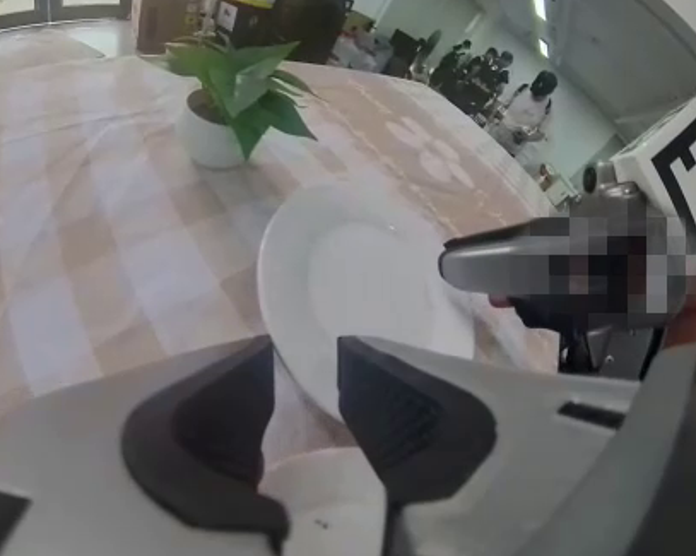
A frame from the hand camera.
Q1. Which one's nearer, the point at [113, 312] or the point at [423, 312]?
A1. point at [113, 312]

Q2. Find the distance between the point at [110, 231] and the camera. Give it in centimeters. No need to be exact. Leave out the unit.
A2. 10

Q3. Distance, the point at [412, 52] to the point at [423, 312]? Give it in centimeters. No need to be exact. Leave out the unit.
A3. 466

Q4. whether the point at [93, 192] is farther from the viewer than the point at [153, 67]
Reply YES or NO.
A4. NO.

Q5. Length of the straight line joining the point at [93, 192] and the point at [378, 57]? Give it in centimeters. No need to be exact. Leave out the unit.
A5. 394

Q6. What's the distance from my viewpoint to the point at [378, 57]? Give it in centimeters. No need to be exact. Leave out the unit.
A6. 268

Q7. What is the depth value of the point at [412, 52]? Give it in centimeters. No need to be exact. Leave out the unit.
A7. 305

